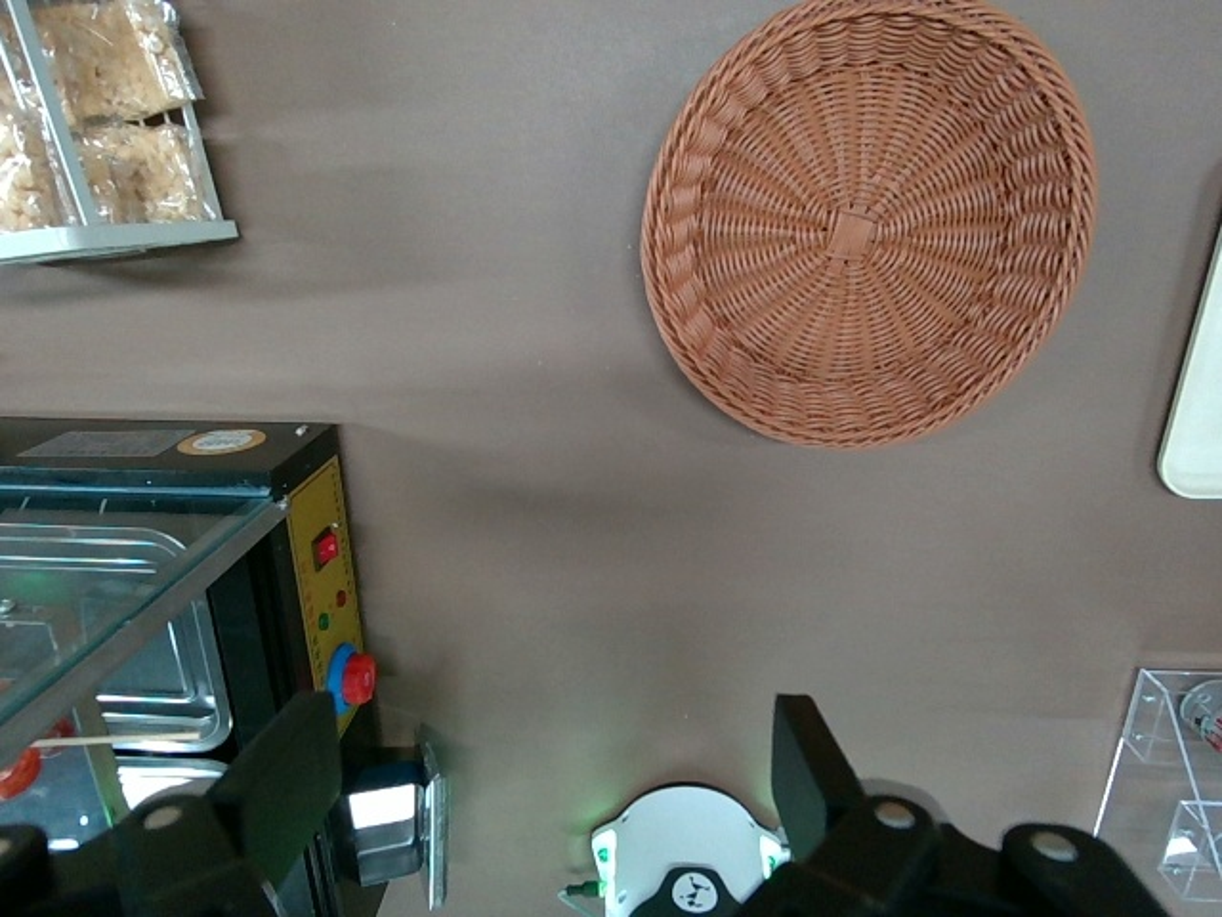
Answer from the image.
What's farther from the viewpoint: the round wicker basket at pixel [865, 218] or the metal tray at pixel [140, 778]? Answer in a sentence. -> Of the round wicker basket at pixel [865, 218] and the metal tray at pixel [140, 778], the more distant from the viewpoint is the metal tray.
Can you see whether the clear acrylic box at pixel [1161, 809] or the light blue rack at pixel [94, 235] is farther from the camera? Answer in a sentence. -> Of the clear acrylic box at pixel [1161, 809] and the light blue rack at pixel [94, 235], the camera is farther from the clear acrylic box.
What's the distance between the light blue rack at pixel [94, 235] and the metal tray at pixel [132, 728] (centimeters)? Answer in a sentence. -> Between the light blue rack at pixel [94, 235] and the metal tray at pixel [132, 728], the distance is 40.1 cm.
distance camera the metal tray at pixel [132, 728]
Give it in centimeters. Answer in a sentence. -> The metal tray at pixel [132, 728] has a depth from the camera of 59.8 cm.
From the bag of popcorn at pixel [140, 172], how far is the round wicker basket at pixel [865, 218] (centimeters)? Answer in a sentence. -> A straight line from the bag of popcorn at pixel [140, 172] to the round wicker basket at pixel [865, 218] would be 50.3 cm long.
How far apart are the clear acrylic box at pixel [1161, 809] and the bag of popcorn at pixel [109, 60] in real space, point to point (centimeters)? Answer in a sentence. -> The straight-line distance between the clear acrylic box at pixel [1161, 809] and the bag of popcorn at pixel [109, 60] is 106.2 cm.
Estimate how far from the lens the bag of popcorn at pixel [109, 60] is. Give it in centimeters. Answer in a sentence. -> The bag of popcorn at pixel [109, 60] sits 48.3 cm from the camera.
